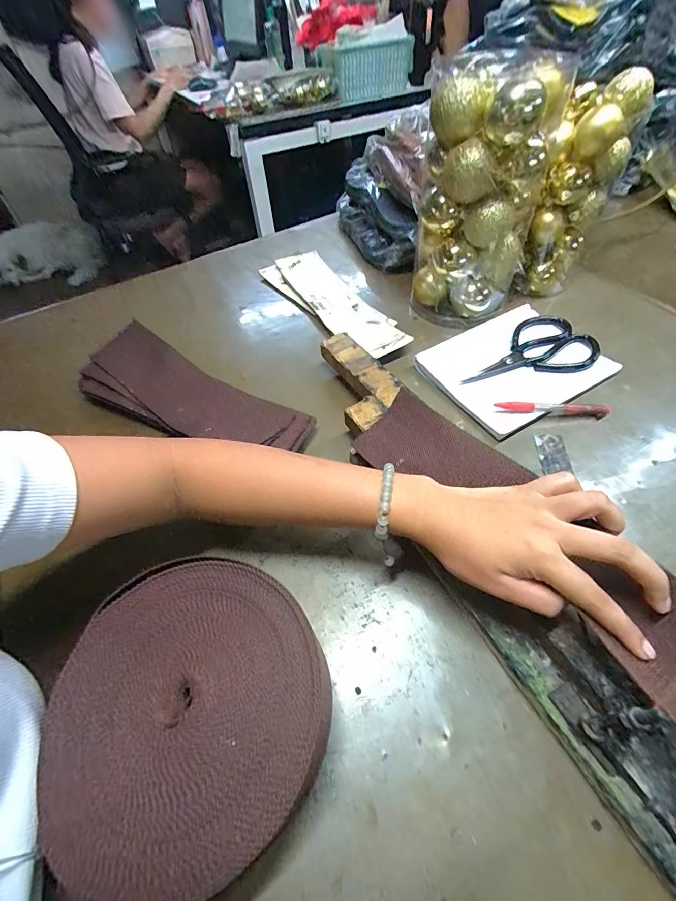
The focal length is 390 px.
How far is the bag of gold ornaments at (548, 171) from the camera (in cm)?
49.2
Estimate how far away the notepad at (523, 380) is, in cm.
47.8
